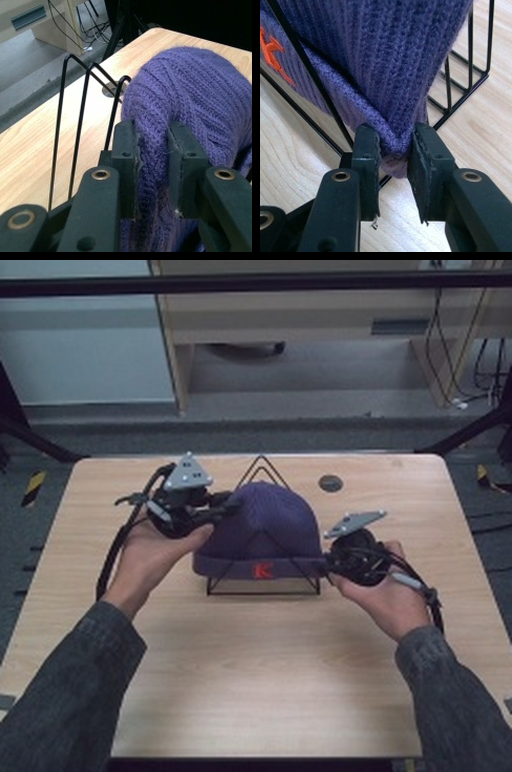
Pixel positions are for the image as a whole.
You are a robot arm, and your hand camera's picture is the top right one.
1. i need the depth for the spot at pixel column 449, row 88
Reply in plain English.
Looking through the camera, the spot at pixel column 449, row 88 is about 189 millimeters away.
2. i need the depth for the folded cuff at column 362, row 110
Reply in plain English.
Looking through the camera, the folded cuff at column 362, row 110 is about 83 millimeters away.
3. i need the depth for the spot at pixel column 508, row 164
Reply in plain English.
Looking through the camera, the spot at pixel column 508, row 164 is about 194 millimeters away.
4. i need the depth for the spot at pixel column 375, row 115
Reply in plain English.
Looking through the camera, the spot at pixel column 375, row 115 is about 83 millimeters away.
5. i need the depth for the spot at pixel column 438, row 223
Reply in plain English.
Looking through the camera, the spot at pixel column 438, row 223 is about 169 millimeters away.
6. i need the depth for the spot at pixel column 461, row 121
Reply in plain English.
Looking through the camera, the spot at pixel column 461, row 121 is about 208 millimeters away.
